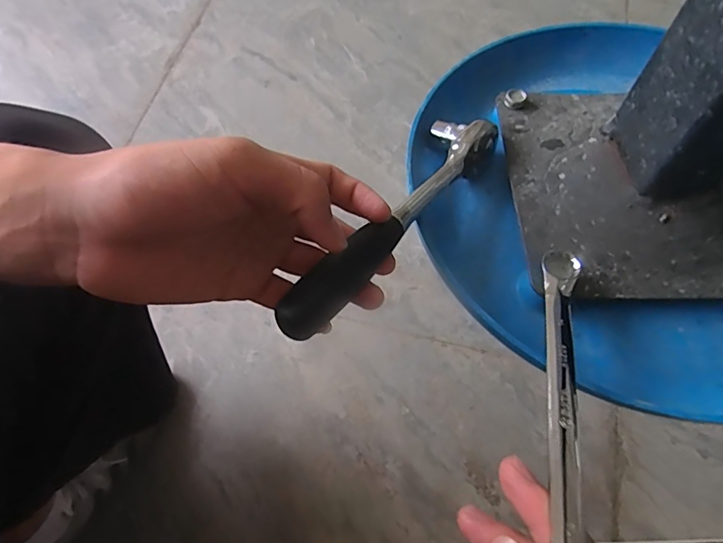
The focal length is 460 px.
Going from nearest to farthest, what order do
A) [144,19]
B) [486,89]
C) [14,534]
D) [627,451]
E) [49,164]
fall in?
[49,164], [486,89], [14,534], [627,451], [144,19]

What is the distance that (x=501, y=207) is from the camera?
0.298 meters

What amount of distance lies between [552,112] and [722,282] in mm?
148

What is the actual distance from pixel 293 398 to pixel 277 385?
29 mm

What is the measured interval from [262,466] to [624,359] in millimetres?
449

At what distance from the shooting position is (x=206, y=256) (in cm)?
20.5

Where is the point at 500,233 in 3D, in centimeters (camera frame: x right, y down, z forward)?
(8.8, -2.4, 28.9)

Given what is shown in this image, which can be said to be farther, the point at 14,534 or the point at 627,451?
the point at 627,451

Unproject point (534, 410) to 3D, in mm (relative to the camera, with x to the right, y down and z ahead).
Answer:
(219, 176, 581)

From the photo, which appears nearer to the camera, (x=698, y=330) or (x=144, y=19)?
(x=698, y=330)

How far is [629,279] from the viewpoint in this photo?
0.254 meters

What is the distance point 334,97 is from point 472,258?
1.989 ft

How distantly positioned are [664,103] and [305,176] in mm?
193

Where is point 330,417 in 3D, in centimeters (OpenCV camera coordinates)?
(-3.9, 18.5, 57.9)

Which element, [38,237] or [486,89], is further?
[486,89]

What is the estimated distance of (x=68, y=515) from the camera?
0.472 meters

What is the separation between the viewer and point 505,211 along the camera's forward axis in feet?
0.969

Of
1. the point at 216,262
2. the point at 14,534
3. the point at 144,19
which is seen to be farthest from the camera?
the point at 144,19

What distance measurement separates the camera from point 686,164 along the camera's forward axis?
236 millimetres

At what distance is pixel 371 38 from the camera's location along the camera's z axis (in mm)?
854

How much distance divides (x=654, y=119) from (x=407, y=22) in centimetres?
72.9

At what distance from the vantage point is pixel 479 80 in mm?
344

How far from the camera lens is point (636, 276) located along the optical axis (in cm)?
25.5
